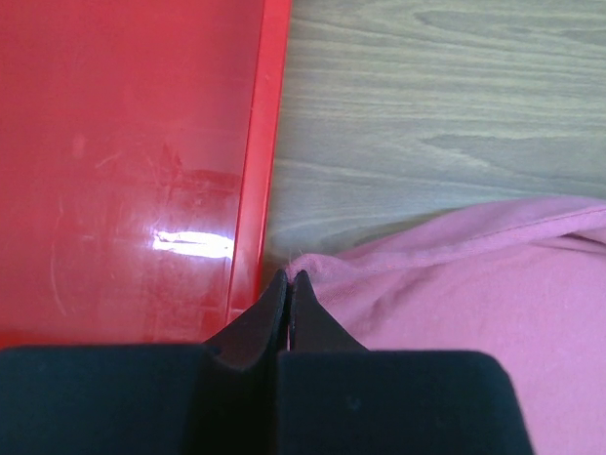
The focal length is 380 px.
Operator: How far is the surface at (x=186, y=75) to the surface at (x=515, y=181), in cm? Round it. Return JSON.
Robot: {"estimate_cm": 24}
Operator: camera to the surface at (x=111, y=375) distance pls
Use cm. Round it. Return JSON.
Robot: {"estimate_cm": 3}
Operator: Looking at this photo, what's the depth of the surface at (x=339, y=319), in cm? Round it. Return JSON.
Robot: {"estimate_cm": 26}
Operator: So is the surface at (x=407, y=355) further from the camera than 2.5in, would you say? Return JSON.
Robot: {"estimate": false}
